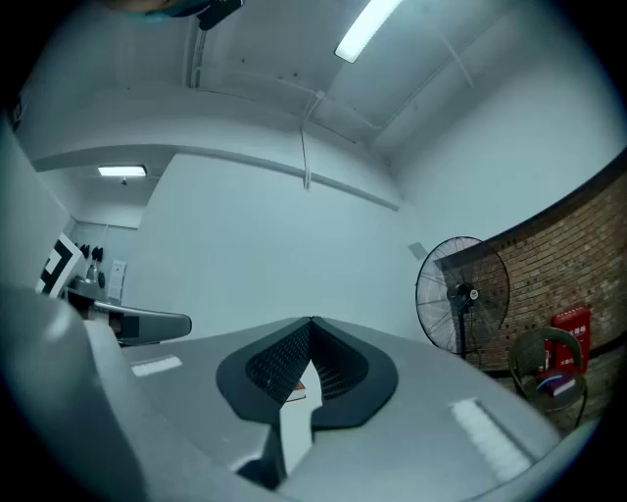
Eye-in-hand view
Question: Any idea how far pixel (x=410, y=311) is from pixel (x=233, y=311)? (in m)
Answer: roughly 1.433 meters

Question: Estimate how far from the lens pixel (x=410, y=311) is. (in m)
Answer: roughly 1.178 meters

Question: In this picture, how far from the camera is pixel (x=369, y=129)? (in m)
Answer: roughly 1.710 meters

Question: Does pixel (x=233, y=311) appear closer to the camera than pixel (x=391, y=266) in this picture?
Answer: yep

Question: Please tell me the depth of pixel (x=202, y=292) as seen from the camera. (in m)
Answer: roughly 0.585 meters

